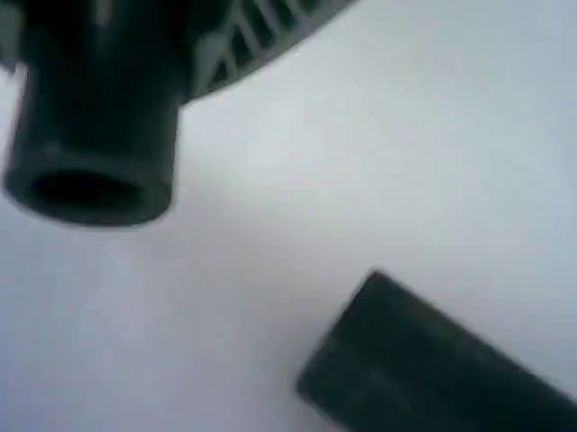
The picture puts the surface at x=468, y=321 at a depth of 0.184 meters.
